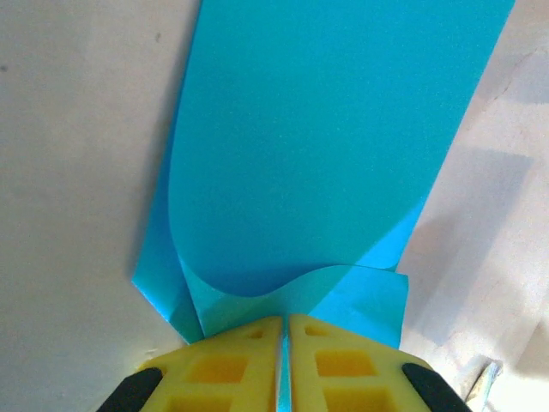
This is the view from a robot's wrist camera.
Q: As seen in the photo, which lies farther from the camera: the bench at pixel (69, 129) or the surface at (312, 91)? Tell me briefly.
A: Probably the surface at (312, 91).
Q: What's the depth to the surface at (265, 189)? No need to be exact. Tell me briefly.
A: About 7 centimeters.
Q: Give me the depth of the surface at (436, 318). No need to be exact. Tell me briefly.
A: Around 18 centimeters.
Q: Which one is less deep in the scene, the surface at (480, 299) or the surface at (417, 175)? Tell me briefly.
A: That's the surface at (417, 175).
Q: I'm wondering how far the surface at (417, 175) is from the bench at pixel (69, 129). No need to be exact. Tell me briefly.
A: About 10 centimeters.
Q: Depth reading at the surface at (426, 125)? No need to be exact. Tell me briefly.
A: I'd say 10 centimeters.
